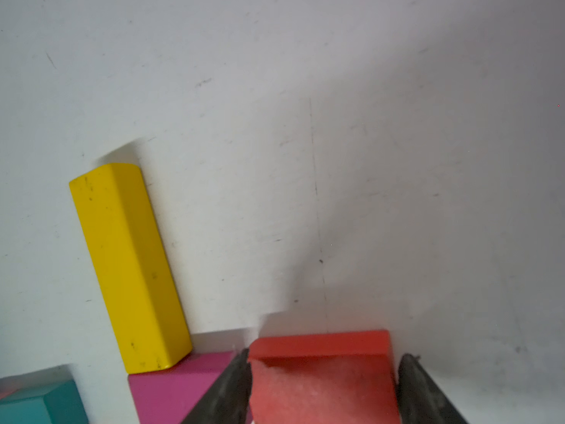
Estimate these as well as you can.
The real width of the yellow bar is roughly 32 millimetres.
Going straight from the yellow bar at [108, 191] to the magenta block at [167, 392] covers 90 millimetres.
